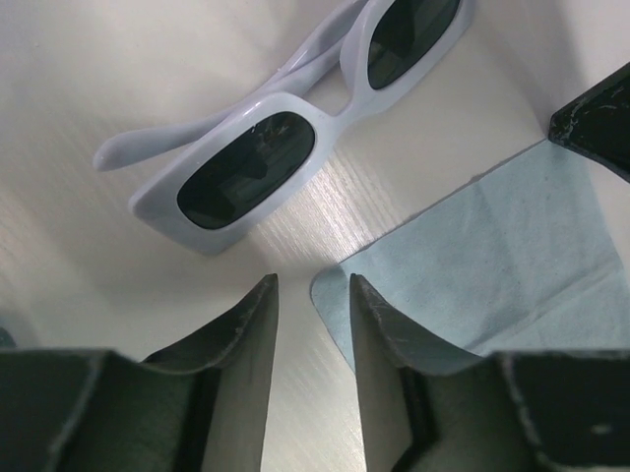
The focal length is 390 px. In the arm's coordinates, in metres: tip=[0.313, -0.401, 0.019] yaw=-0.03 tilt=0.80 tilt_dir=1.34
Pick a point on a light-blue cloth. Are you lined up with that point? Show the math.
Light-blue cloth: pixel (510, 265)
Spot straight below the gripper: (311, 282)
Error right in the image ≈ 0.091 m
Error up in the image ≈ 0.004 m
Image right, in the arm's axes = (cos(yaw), sin(yaw)) = (cos(-0.03), sin(-0.03)) = (1.000, -0.030)
Image up, in the arm's axes = (-sin(yaw), cos(yaw)) = (0.030, 1.000)
Move = error right * image right + error up * image up = 0.091 * (1.000, -0.030) + 0.004 * (0.030, 1.000) = (0.091, 0.001) m
Goal = tip + move = (0.313, -0.401) + (0.091, 0.001) = (0.404, -0.400) m
Length of the move = sqrt(0.091^2 + 0.001^2) = 0.091 m
Lined up (within 0.02 m)? 0.091 >= 0.02, so no
